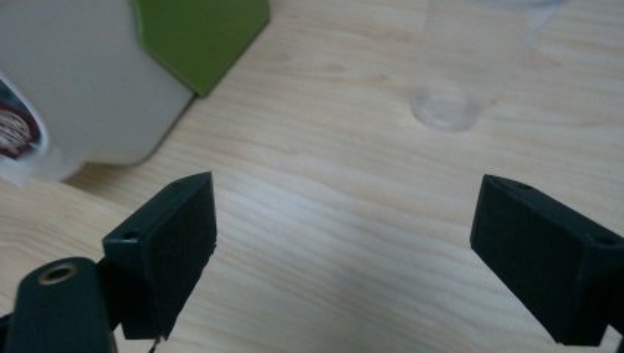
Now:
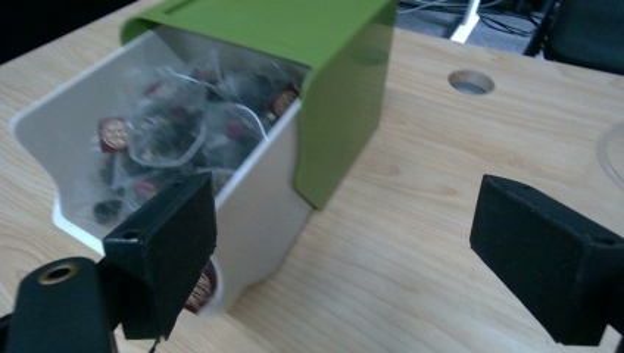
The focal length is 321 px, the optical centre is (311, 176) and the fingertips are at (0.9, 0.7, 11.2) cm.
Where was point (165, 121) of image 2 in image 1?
out of view
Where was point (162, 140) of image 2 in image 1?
out of view
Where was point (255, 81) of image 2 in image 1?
out of view
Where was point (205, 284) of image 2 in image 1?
[22, 128]
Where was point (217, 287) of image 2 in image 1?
[42, 136]
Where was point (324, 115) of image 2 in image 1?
out of view
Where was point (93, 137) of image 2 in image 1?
out of view
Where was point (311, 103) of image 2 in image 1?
out of view
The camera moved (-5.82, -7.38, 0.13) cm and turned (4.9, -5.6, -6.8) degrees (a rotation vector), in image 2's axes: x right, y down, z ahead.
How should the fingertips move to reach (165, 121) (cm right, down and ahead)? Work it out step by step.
Match in image 1: out of view, so can't triangulate
Depth ~ 16.5 cm
Right of the camera = (x - centre x) * depth / focal length = (165 - 311) * 16.5 / 321 = -7.5 cm
Down from the camera = (y - centre y) * depth / focal length = (121 - 176) * 16.5 / 321 = -2.8 cm
Offset = (right, down, depth) - fingertips = (-7.5, -2.8, 16.5) - (0.9, 0.7, 11.2) = (-8.4, -3.5, 5.3) cm
Between the fingers? no
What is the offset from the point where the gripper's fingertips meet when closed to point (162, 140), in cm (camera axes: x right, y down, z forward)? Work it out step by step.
Match in image 1: out of view, so can't triangulate
Depth ~ 16.2 cm
Right of the camera = (x - centre x) * depth / focal length = (162 - 311) * 16.2 / 321 = -7.5 cm
Down from the camera = (y - centre y) * depth / focal length = (140 - 176) * 16.2 / 321 = -1.8 cm
Offset = (right, down, depth) - fingertips = (-7.5, -1.8, 16.2) - (0.9, 0.7, 11.2) = (-8.4, -2.5, 5.0) cm
Between the fingers? no
